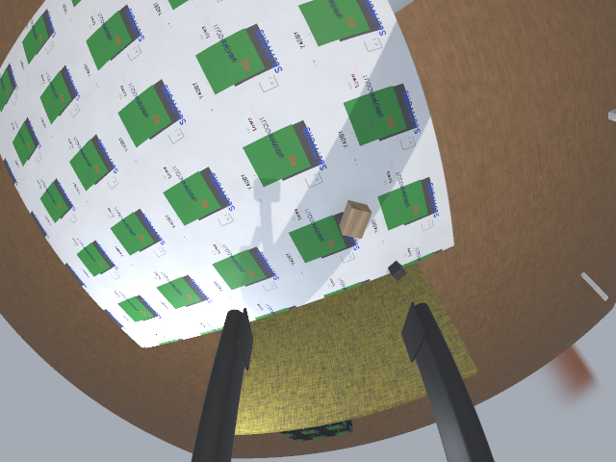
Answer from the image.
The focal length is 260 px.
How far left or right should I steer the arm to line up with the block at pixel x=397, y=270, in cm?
15.8 to the right
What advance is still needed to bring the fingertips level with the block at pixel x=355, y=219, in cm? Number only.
28.0
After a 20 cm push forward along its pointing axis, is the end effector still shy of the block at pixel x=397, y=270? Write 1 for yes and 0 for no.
1
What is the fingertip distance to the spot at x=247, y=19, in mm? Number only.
375
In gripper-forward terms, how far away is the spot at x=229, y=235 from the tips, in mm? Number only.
305
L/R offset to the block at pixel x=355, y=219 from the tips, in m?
0.069 to the right
